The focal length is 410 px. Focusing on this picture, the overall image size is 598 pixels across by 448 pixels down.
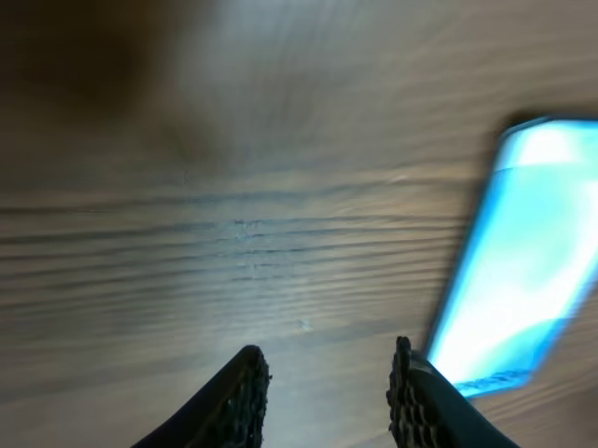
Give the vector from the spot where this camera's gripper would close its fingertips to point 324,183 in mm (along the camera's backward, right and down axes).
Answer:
(-29, 0, -46)

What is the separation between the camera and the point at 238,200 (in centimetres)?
12.1

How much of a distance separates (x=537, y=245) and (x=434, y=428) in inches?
4.57

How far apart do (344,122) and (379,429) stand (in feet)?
0.598

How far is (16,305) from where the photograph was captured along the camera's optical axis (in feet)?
0.412

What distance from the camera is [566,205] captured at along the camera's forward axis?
0.142 meters

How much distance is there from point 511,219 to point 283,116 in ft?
0.299

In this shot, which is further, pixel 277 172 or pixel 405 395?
pixel 277 172

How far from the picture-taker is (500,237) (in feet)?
0.474

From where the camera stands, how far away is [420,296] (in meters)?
0.165

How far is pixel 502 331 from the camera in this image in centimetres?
18.2

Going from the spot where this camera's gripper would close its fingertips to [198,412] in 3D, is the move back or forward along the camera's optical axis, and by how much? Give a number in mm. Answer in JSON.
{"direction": "back", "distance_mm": 30}

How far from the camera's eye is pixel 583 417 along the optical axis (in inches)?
11.51

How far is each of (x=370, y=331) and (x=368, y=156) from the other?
83 millimetres

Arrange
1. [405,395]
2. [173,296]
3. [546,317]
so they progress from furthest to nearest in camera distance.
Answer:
[546,317]
[173,296]
[405,395]

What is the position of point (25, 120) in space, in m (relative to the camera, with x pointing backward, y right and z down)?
(-0.098, -0.062, -0.024)

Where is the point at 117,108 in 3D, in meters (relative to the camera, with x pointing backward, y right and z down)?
(-0.100, -0.043, -0.027)

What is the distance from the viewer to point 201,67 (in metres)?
0.099

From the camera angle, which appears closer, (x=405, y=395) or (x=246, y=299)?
(x=405, y=395)

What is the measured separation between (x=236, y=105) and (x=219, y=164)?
17 mm

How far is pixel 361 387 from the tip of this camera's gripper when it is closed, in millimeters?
111

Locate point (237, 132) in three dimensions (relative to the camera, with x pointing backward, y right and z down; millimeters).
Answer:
(-110, -16, -24)

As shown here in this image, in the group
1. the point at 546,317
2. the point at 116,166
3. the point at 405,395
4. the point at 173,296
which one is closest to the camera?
the point at 405,395

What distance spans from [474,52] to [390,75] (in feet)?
0.084

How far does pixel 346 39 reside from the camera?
102mm

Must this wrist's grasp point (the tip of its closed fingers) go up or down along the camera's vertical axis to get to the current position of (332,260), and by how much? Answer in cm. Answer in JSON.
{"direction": "up", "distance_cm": 2.1}

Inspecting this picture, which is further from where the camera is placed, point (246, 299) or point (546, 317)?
point (546, 317)
